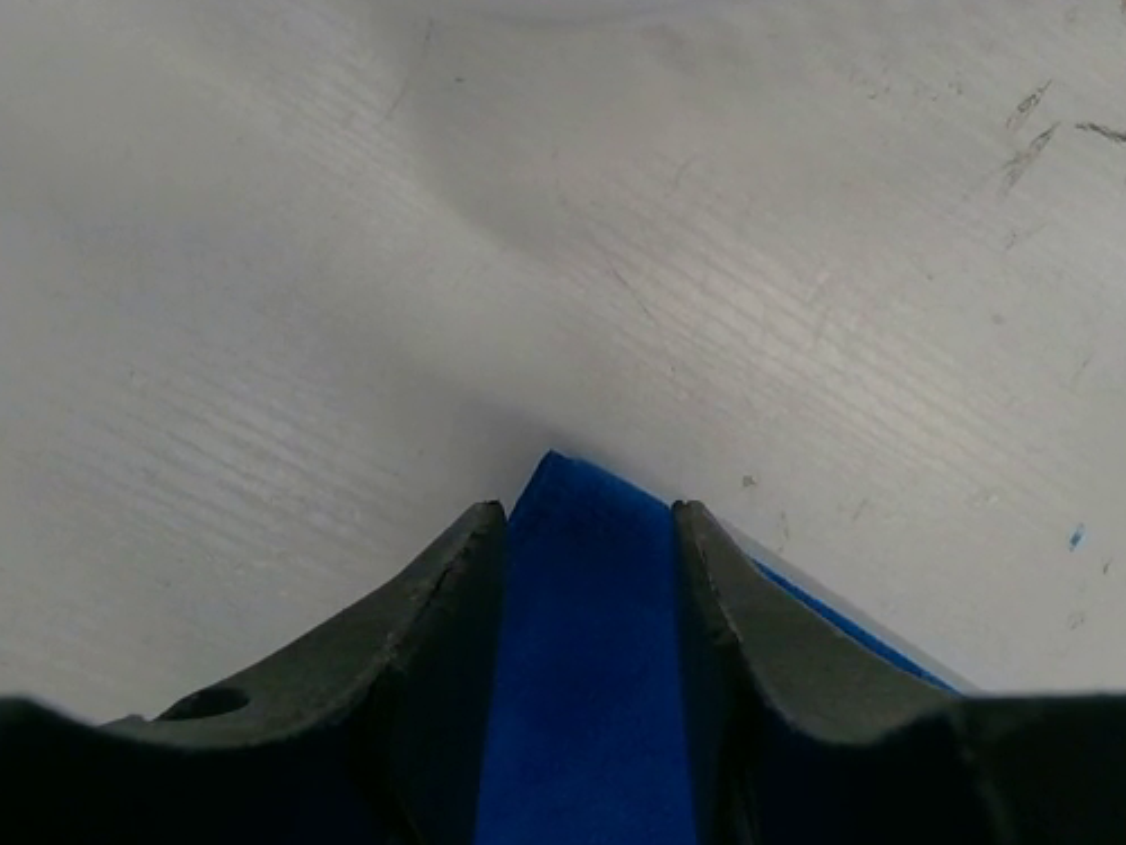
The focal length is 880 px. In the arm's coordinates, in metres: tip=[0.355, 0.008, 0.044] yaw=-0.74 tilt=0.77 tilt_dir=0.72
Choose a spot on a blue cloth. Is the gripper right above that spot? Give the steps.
Blue cloth: pixel (586, 810)
Where the gripper would land: (580, 479)
Error right in the image ≈ 0.002 m
Error up in the image ≈ -0.073 m
Image right, in the arm's axes = (cos(yaw), sin(yaw)) = (cos(-0.74), sin(-0.74)) = (0.738, -0.674)
Image up, in the arm's axes = (-sin(yaw), cos(yaw)) = (0.674, 0.738)
Move = error right · image right + error up · image up = 0.002 · (0.738, -0.674) + (-0.073) · (0.674, 0.738) = (-0.048, -0.055) m
Target = tip + move = (0.355, 0.008) + (-0.048, -0.055) = (0.307, -0.047) m
Distance to move = √((-0.048)² + (-0.055)²) = 0.073 m
Lined up (within 0.02 m)? 0.073 ≥ 0.02, so no
